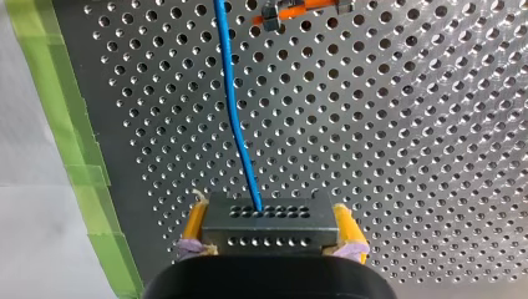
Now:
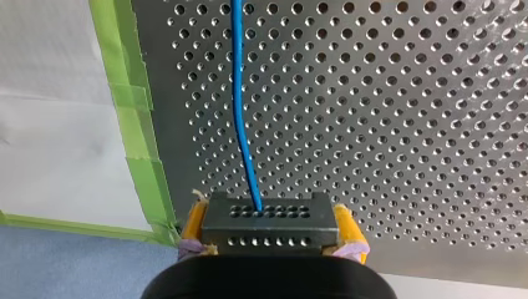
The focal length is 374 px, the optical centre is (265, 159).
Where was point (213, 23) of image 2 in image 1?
[161, 101]
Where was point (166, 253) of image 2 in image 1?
out of view
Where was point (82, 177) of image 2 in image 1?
[44, 258]
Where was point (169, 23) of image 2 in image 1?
[119, 104]
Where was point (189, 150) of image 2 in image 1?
[151, 220]
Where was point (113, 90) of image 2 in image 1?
[69, 171]
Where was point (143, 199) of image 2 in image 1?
[110, 274]
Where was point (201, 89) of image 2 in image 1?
[156, 161]
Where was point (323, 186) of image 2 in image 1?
hidden
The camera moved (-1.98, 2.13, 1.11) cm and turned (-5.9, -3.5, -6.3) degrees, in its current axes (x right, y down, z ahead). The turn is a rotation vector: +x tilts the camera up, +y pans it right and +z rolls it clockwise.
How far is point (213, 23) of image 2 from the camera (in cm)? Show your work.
In image 1: (161, 101)
Lens distortion: small
Without the rotation = (161, 101) rotated by (5.9, 3.5, 6.3) degrees = (192, 52)
Parallax in y = 52 - 23 = 29 px
Pixels from centre = 52 - 159 = -107 px
Depth = (focal length * move down - pixels from centre * move ahead) / parallax = (374 * 2.13 - (-107) * 1.11) / 29 = (796.62 - (-118.77)) / 29 = 915.39 / 29 = 31.6 cm
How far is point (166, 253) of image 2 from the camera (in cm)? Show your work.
In image 1: out of view, so can't triangulate
Depth ≈ 63.5 cm
